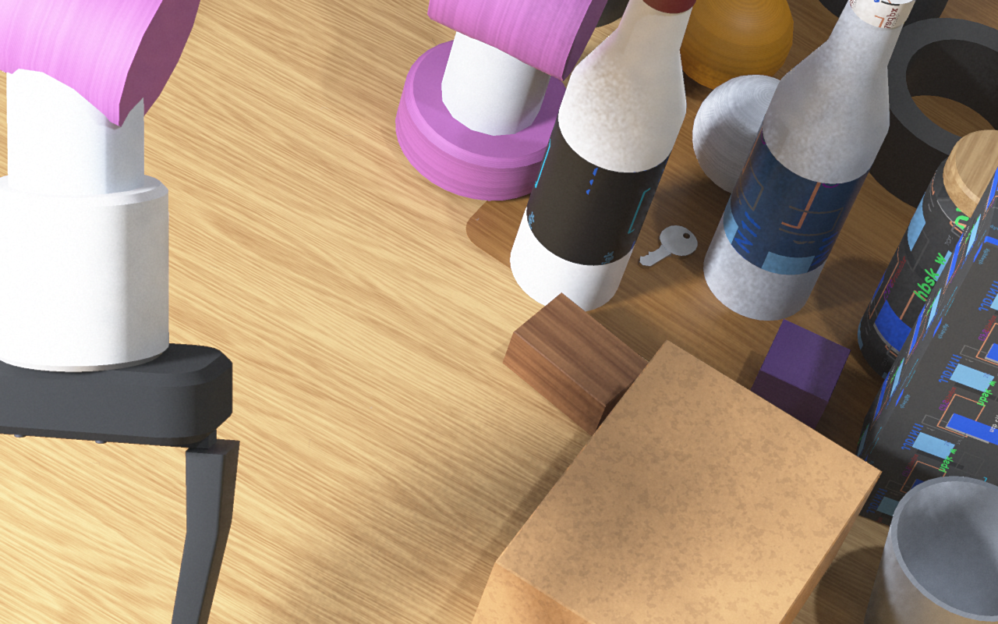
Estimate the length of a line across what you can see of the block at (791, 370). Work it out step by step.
Real size ≈ 3.8 cm
Edge pixels: (765, 358), (832, 390)
Size in pixels = √((832 − 765)² + (390 − 358)²) = 74 px
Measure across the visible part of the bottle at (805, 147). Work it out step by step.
Real size ≈ 5.9 cm
Edge pixels: (760, 128), (867, 174)
Size in pixels = √((867 − 760)² + (174 − 128)²) = 116 px
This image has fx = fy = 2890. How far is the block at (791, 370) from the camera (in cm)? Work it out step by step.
Distance = focal length × real size ÷ size in pixels = 2890 × 3.8 ÷ 74 = 148.4 cm
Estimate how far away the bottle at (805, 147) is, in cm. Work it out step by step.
Distance = focal length × real size ÷ size in pixels = 2890 × 5.9 ÷ 116 = 147.0 cm
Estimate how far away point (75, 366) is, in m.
1.13
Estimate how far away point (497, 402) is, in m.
1.47
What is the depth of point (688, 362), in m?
1.41
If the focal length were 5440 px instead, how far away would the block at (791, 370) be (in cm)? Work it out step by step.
Distance = focal length × real size ÷ size in pixels = 5440 × 3.8 ÷ 74 = 279.4 cm
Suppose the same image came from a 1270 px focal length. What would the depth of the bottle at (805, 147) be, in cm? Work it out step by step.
Distance = focal length × real size ÷ size in pixels = 1270 × 5.9 ÷ 116 = 64.6 cm
